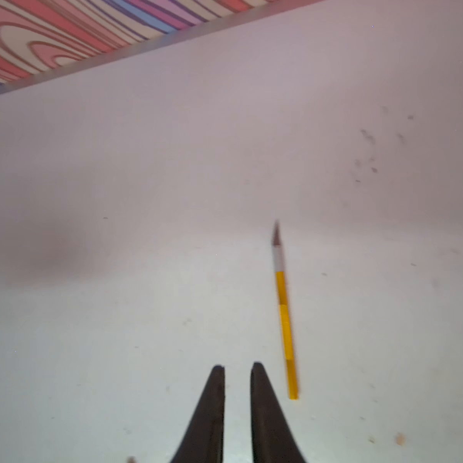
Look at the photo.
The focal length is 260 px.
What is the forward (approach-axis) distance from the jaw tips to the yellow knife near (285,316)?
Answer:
The forward distance from the fingertips along the tool axis to the yellow knife near (285,316) is 10.8 cm.
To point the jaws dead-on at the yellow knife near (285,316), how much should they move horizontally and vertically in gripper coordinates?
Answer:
The sideways and vertical offset from the gripper's axis to the yellow knife near (285,316) is 3.8 cm right and 7.4 cm down.
